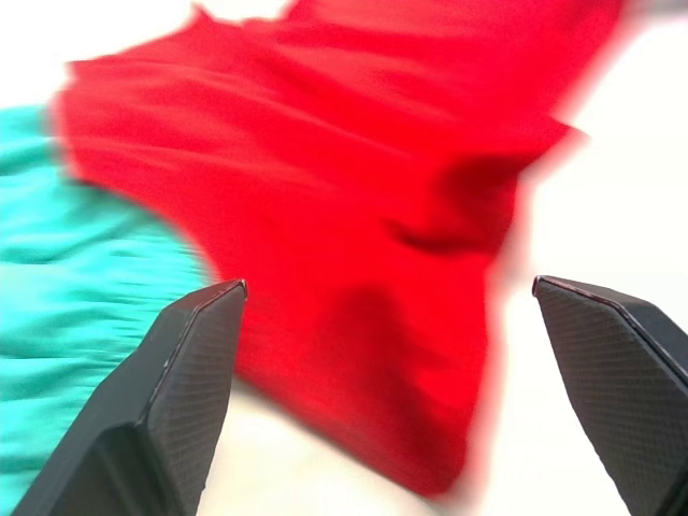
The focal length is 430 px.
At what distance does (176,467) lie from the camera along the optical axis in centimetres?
6.3

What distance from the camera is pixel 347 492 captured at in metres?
0.139

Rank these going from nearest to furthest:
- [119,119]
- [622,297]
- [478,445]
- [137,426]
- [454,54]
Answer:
[137,426]
[622,297]
[478,445]
[119,119]
[454,54]

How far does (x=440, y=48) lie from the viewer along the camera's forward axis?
0.934 ft

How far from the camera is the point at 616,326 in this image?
7.3 cm

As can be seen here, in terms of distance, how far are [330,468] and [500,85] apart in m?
0.234

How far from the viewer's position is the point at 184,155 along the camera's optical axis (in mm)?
200

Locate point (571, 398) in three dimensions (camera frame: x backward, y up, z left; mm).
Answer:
(-89, -30, -48)

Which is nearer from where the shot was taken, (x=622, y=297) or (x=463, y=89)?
(x=622, y=297)

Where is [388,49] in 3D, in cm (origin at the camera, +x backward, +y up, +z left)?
(-28.4, 14.0, -3.0)

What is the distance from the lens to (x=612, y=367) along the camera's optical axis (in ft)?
0.246

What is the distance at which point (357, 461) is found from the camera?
14.4 cm

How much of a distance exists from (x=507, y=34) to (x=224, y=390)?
0.304 meters

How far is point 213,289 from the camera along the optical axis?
0.091m

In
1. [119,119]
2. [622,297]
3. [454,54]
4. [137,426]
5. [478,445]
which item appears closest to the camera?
[137,426]

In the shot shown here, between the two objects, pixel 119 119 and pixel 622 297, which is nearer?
pixel 622 297

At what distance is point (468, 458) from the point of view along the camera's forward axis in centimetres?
13.9

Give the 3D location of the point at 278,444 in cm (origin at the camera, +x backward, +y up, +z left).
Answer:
(-15.0, -6.7, 2.3)

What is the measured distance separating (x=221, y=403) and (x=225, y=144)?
156mm

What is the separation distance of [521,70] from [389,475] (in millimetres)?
249

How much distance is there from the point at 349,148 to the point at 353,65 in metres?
0.070

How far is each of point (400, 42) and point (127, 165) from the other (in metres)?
0.199

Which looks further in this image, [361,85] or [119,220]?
[361,85]
